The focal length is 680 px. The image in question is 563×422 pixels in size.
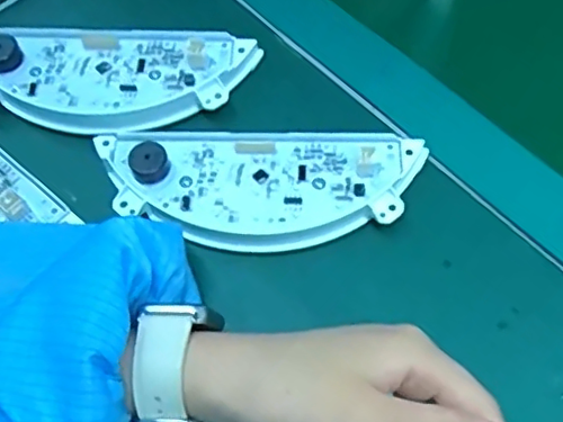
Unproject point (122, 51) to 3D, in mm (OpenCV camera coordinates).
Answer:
(-97, -97, 411)

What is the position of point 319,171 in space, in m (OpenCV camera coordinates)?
(0.020, -0.021, 0.373)

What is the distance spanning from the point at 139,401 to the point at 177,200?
12.8 cm

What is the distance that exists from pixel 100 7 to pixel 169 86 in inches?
5.08

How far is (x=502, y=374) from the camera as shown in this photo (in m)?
0.333

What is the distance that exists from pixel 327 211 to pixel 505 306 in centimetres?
10.4

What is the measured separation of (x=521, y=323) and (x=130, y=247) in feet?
0.661

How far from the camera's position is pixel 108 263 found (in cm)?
27.2

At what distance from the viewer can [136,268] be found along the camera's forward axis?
0.288m

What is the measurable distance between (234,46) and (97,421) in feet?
0.819

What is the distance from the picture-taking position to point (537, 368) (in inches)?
13.31

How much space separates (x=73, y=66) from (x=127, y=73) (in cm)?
3.4

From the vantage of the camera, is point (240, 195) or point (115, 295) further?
point (240, 195)

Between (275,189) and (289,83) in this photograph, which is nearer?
(275,189)

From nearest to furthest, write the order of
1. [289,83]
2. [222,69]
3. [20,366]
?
[20,366] → [222,69] → [289,83]

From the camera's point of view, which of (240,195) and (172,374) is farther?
(240,195)

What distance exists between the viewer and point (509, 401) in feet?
1.075

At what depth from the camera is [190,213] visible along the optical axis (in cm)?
36.0

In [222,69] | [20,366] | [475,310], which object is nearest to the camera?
[20,366]

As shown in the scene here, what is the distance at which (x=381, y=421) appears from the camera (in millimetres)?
246

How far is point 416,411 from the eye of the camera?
0.243m

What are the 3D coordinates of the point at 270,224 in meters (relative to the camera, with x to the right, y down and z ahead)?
(-0.006, 0.007, 0.357)

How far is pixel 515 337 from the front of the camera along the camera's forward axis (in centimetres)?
34.4
